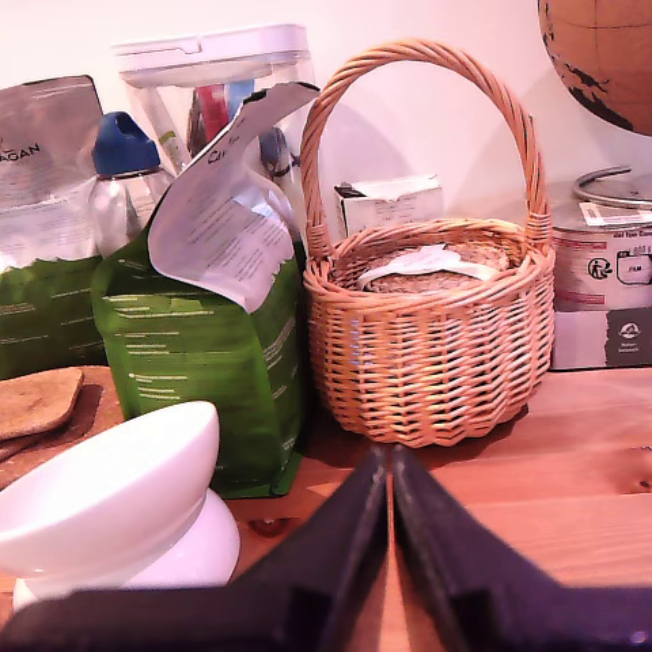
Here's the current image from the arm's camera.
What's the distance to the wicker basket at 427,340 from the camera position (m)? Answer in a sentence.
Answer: It's 0.378m away.
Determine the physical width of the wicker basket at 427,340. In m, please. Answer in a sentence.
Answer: I'd put it at 0.186m.
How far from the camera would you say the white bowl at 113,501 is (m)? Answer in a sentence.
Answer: Its depth is about 0.268m.
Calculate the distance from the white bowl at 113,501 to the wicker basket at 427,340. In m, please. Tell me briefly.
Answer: Somewhere around 0.196m.
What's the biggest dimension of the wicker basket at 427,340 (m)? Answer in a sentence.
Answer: It's about 0.261m long.
